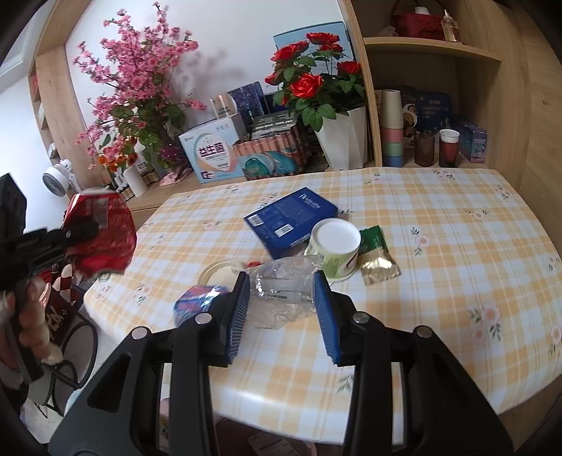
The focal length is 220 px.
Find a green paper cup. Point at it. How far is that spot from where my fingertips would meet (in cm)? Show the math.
Where the fingertips would meet: pixel (283, 284), depth ≈ 12.9 cm
Green paper cup: pixel (334, 238), depth ≈ 29.8 cm
Ahead = object depth - fingertip depth = 29.8 - 12.9 = 16.9 cm
Right of the fingertips ≈ 7.3 cm
Down from the fingertips ≈ -1.7 cm
Straight-line distance = sqrt(ahead^2 + right^2 + down^2) = sqrt(16.9^2 + 7.3^2 + (-1.7)^2) = 18.5 cm
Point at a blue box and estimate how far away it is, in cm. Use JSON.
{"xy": [283, 223], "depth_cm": 39.1}
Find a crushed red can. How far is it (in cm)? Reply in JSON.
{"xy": [119, 241], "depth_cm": 18.3}
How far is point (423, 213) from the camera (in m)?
0.36
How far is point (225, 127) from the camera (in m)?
0.69
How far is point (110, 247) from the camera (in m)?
0.17
